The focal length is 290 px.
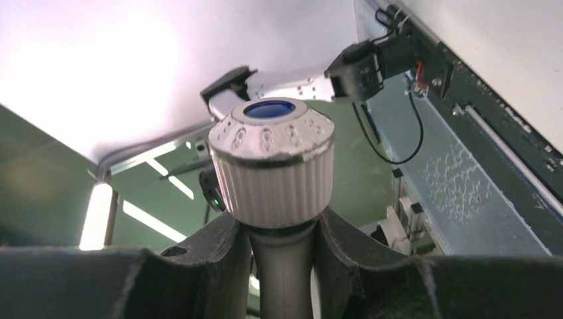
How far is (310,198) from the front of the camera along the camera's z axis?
0.267 ft

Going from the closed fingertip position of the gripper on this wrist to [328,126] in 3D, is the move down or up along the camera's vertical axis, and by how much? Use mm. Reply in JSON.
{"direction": "up", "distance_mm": 26}

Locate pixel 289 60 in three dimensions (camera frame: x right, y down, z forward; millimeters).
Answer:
(15, -284, 822)

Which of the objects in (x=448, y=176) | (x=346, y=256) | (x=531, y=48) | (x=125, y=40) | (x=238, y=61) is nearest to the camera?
(x=346, y=256)

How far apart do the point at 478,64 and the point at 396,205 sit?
0.75m

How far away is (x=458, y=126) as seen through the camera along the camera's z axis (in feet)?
1.44

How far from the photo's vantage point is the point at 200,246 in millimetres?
75

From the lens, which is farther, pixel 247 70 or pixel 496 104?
pixel 247 70

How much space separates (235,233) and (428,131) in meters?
0.56

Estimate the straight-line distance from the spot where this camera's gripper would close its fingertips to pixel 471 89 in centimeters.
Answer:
36.0

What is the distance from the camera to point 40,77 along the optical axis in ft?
2.30

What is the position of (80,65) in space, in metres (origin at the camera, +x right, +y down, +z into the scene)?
(-0.504, -0.233, 0.700)

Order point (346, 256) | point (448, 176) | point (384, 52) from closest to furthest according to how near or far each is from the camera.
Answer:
point (346, 256), point (384, 52), point (448, 176)

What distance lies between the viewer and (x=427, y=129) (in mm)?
563

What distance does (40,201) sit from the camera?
173.3 centimetres

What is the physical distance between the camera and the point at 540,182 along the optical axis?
317mm

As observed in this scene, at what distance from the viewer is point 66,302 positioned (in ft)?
0.10

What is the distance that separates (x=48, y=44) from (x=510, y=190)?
36.63 inches

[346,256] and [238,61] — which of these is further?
[238,61]

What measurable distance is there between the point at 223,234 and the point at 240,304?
2.1cm

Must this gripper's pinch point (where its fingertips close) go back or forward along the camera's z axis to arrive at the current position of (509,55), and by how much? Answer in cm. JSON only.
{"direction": "forward", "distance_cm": 14.6}

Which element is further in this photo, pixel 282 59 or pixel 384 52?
pixel 282 59

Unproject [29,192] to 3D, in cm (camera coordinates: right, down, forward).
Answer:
(-149.5, 19.2, 166.4)

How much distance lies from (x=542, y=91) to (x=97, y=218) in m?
0.95

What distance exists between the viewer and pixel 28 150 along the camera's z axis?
4.712 ft

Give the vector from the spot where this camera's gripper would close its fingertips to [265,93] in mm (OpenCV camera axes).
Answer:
(-35, -147, 415)

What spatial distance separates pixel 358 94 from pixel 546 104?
0.24 m
